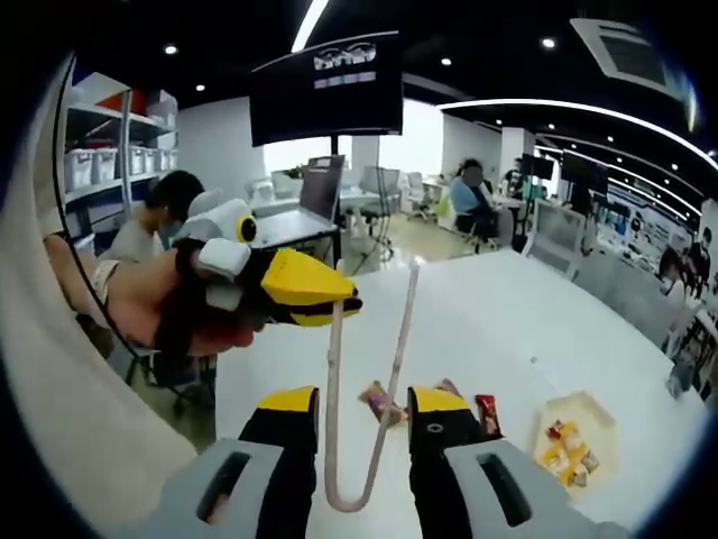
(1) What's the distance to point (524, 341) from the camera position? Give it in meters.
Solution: 0.44 m
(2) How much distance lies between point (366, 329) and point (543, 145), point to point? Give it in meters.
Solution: 7.58 m
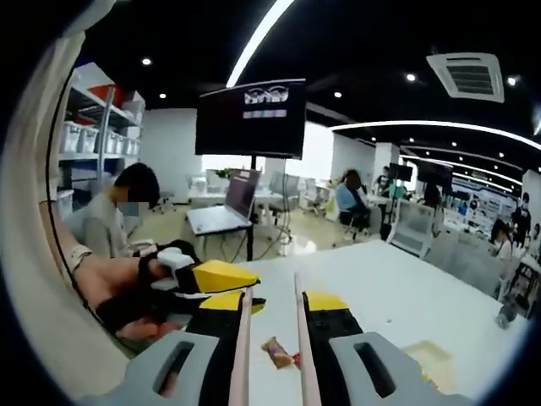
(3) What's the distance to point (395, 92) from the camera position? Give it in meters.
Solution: 2.09 m
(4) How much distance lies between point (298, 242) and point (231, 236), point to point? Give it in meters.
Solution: 1.10 m
